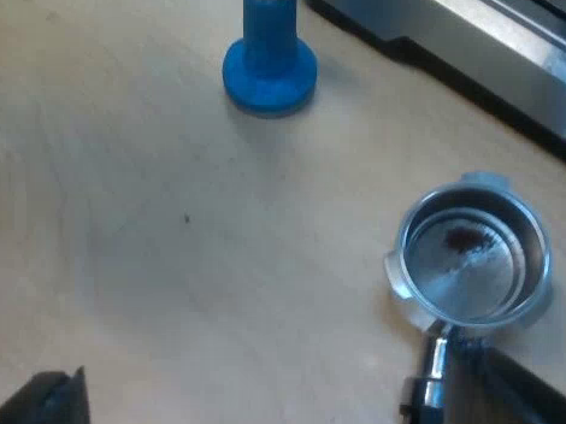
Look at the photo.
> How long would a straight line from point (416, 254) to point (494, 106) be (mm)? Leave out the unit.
124
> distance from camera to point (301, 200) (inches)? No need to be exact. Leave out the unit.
15
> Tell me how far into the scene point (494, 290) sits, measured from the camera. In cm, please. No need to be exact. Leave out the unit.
30
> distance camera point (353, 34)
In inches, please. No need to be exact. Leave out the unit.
17
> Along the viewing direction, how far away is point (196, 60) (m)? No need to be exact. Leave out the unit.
0.41
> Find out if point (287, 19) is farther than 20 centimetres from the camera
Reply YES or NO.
YES.
